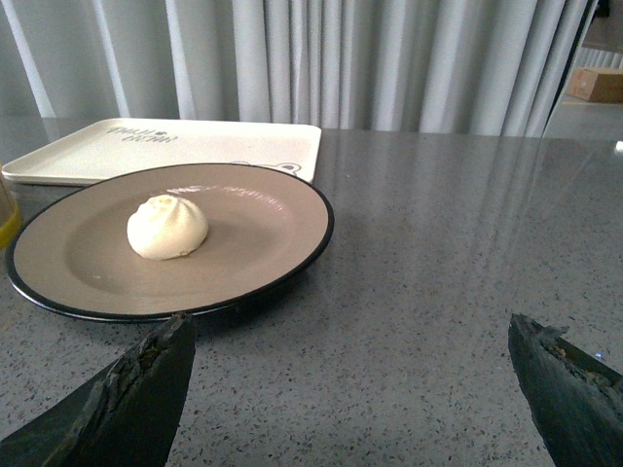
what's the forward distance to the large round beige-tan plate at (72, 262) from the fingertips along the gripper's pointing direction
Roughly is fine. Roughly 14 centimetres.
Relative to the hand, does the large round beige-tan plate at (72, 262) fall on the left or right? Left, as far as I can tell.
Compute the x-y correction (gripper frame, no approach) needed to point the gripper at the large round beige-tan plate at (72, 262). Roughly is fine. Shift 17 centimetres left and 7 centimetres down.
